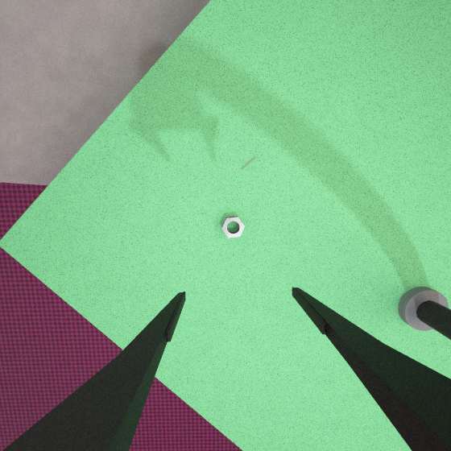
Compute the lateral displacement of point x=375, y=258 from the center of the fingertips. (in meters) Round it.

0.31 meters right.

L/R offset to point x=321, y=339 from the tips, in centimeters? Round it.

21 centimeters right.

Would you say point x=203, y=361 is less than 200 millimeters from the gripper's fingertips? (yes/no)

No.

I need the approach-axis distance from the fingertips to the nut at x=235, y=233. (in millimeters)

265 millimeters.

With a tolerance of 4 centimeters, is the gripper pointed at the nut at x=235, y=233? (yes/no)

Yes.

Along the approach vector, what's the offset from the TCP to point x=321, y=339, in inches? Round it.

11 inches.

